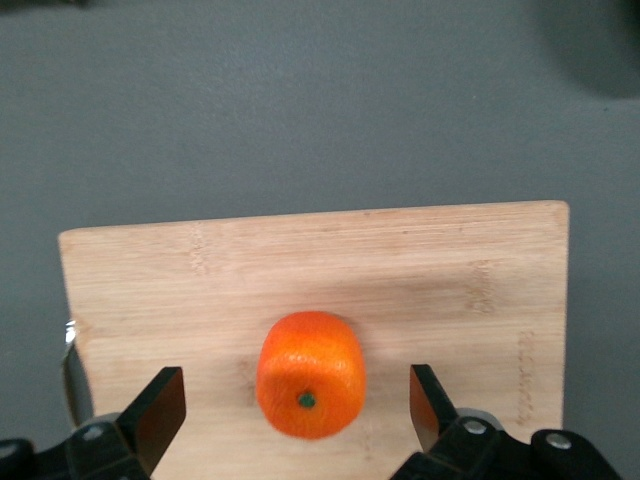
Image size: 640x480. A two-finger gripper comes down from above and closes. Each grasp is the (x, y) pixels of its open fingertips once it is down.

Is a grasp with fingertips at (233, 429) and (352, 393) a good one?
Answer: No

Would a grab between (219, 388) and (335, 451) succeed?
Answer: No

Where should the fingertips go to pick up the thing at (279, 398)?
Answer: [[245, 360], [381, 374]]

